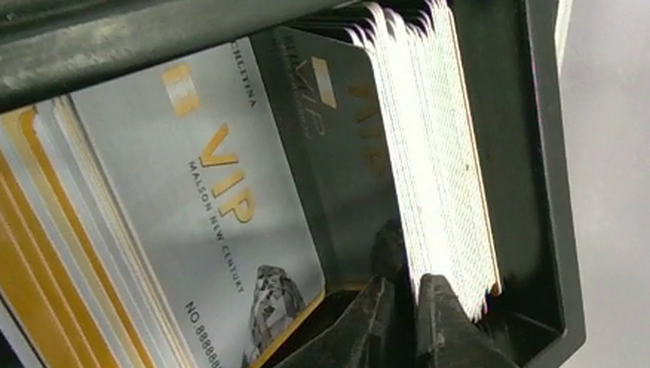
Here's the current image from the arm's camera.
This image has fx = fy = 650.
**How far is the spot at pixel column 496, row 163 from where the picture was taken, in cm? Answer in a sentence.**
The distance between the lens and the spot at pixel column 496, row 163 is 16.2 cm.

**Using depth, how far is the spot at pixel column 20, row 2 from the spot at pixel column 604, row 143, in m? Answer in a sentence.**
The 3D distance between the spot at pixel column 20, row 2 and the spot at pixel column 604, row 143 comes to 0.233 m.

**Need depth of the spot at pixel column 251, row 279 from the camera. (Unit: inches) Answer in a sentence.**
The spot at pixel column 251, row 279 sits 7.2 in from the camera.

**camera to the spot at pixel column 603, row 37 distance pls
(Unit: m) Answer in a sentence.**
In camera coordinates, the spot at pixel column 603, row 37 has a depth of 0.283 m.

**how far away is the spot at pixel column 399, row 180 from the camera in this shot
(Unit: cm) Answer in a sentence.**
Looking through the camera, the spot at pixel column 399, row 180 is about 14.6 cm away.

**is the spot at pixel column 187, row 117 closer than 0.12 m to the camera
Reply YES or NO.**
NO

